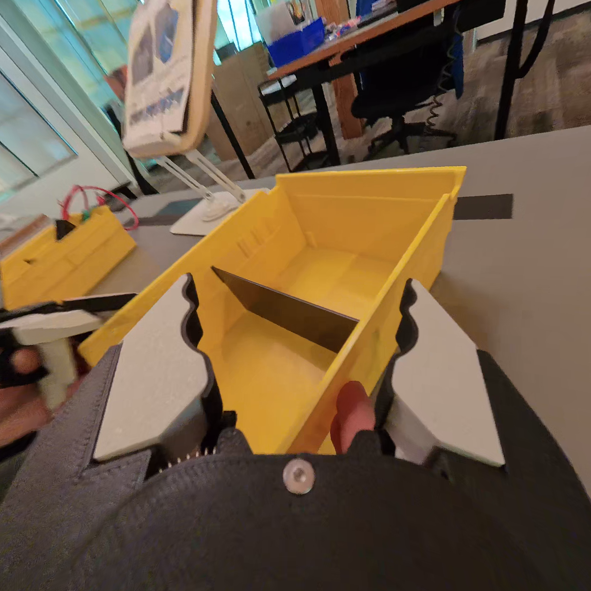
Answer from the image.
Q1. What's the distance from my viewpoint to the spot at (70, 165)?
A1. 436.4 centimeters

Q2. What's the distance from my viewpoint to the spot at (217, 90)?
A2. 288.6 centimeters

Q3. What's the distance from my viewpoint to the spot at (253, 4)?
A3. 435.0 centimeters

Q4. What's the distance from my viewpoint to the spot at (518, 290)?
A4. 22.3 centimeters

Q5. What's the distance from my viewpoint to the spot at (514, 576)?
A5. 3.8 centimeters

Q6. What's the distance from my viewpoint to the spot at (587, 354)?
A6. 17.6 centimeters

